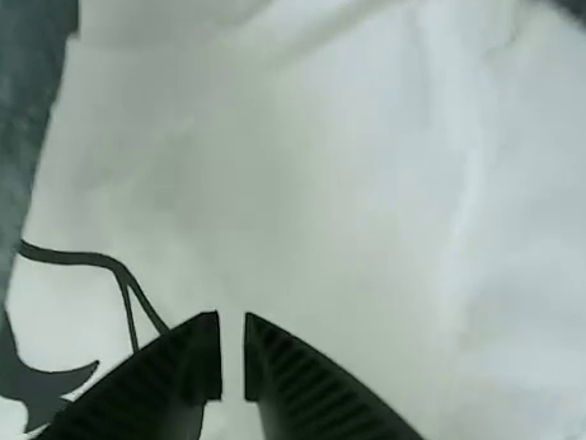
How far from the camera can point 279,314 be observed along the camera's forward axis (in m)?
0.158

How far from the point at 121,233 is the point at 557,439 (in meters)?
0.134

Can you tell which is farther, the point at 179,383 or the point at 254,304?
the point at 254,304

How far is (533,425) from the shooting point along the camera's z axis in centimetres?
16.6

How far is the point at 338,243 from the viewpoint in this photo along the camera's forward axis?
0.154 meters

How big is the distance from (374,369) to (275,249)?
0.042 m

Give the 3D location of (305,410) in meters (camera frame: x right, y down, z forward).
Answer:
(0.002, 0.035, 0.107)

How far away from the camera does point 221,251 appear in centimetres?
15.6

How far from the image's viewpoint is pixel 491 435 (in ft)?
0.548

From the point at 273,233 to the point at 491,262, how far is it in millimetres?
56

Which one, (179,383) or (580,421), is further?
(580,421)

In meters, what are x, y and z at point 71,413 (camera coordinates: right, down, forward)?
(-0.040, 0.035, 0.102)

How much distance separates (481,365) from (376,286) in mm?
35

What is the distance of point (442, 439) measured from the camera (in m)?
0.166

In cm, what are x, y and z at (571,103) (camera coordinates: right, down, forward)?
(6.4, -2.7, 14.1)

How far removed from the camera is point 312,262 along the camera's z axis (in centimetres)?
15.5

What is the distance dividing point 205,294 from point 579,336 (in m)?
0.098

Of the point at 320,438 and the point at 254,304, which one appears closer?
the point at 320,438

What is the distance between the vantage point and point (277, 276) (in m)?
0.156

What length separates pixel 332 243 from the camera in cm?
15.4
